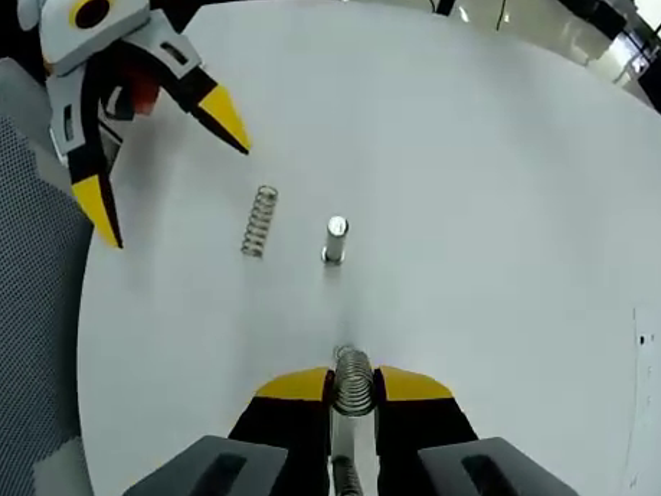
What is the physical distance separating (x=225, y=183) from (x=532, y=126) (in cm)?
33.8

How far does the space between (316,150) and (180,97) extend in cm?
12.2

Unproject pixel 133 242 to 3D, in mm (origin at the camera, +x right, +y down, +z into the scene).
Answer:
(-165, -3, 217)

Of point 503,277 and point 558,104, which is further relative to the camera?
point 558,104

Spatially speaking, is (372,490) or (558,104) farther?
(558,104)

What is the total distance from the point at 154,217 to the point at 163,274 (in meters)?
0.052

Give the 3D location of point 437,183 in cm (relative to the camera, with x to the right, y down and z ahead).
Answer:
(9.1, -5.5, 24.7)

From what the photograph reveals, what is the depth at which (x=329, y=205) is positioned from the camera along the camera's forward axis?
23.5 centimetres

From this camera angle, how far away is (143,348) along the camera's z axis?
0.191 m

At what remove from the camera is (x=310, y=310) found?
20.9 cm

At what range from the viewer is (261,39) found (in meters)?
0.302

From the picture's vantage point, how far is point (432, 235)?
0.759 feet

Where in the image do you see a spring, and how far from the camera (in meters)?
(354, 398), 0.105 meters

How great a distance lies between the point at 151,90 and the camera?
0.594 ft

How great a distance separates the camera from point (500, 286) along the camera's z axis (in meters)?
0.220

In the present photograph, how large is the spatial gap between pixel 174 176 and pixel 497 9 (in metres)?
2.692

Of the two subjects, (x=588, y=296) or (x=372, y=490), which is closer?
(x=372, y=490)

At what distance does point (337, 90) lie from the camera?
27.6cm
